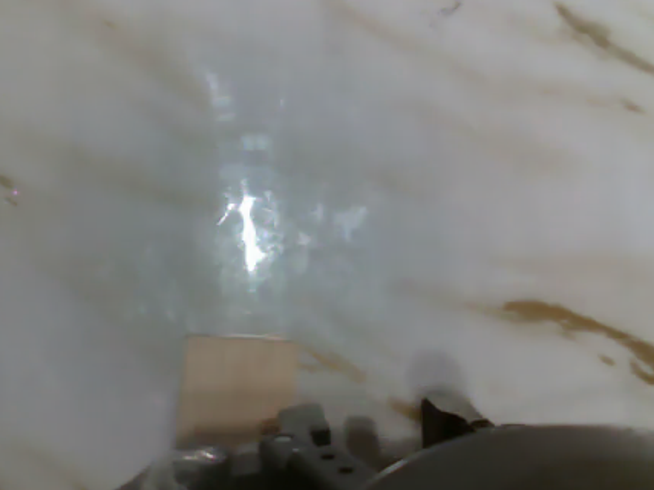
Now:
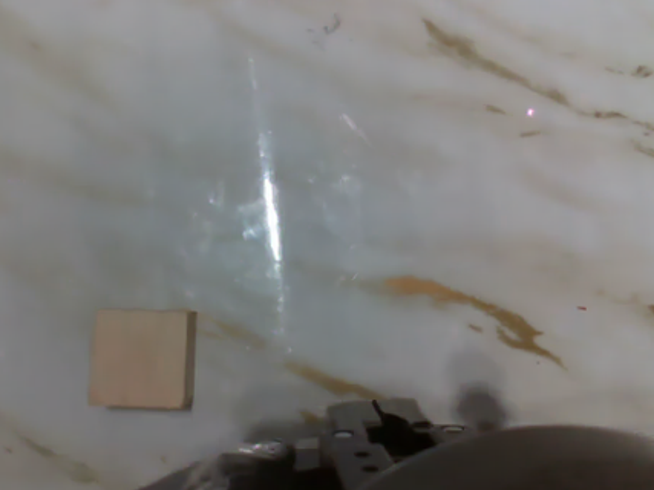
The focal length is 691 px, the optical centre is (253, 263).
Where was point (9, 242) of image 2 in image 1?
[67, 254]
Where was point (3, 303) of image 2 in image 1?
[60, 326]
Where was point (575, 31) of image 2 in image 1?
out of view
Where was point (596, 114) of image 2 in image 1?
out of view
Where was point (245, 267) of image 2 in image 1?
[344, 286]
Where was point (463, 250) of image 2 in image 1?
[595, 270]
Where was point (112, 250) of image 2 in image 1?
[189, 265]
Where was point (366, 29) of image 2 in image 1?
[485, 12]
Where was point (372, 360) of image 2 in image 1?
[491, 397]
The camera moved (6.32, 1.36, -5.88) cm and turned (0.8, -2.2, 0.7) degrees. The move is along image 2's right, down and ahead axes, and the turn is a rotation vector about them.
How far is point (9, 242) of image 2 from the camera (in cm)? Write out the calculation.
Same point in image 1: (67, 254)
Lens distortion: small
Corrected for the turn = (67, 254) rotated by (-0.8, 2.2, -0.7) degrees = (95, 266)
Shift in x = 95 − 9 = 86 px
Pixels from centre = 95 − 253 = -158 px
Depth = (focal length × move right − pixels from centre × move ahead) / shift = (691 × 6.32 − (-158) × (-5.88)) / 86 = (4367.12 − 929.04) / 86 = 3438.08 / 86 = 40.0 cm
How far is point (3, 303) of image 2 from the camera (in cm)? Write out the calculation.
Same point in image 1: (60, 326)
Lens distortion: small
Corrected for the turn = (60, 326) rotated by (-0.8, 2.2, -0.7) degrees = (89, 337)
Shift in x = 89 − 3 = 86 px
Pixels from centre = 89 − 253 = -164 px
Depth = (focal length × move right − pixels from centre × move ahead) / shift = (691 × 6.32 − (-164) × (-5.88)) / 86 = (4367.12 − 964.32) / 86 = 3402.8 / 86 = 39.6 cm
